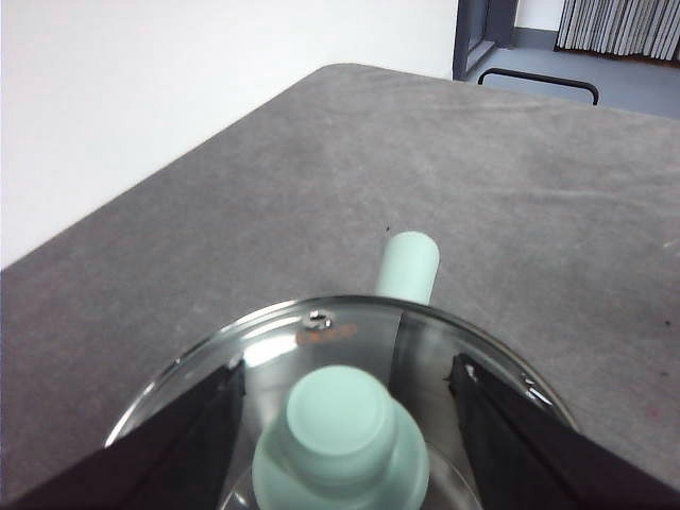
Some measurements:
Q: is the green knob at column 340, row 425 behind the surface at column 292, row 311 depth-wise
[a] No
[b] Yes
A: a
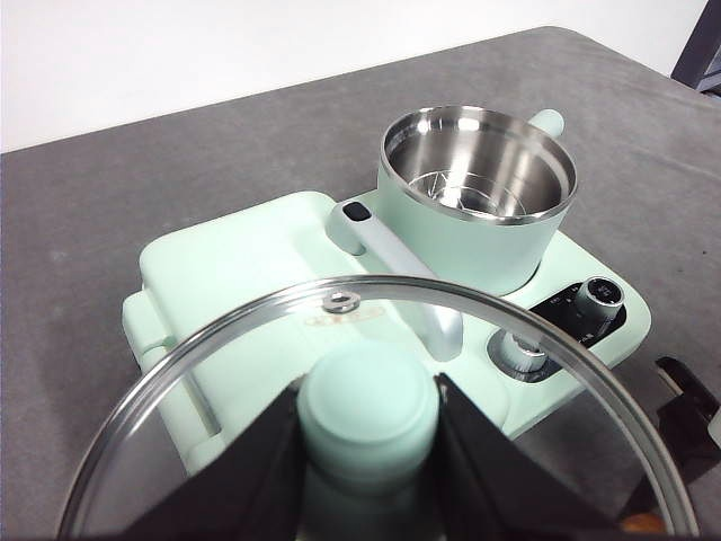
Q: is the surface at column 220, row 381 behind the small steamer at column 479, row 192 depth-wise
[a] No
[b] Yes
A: a
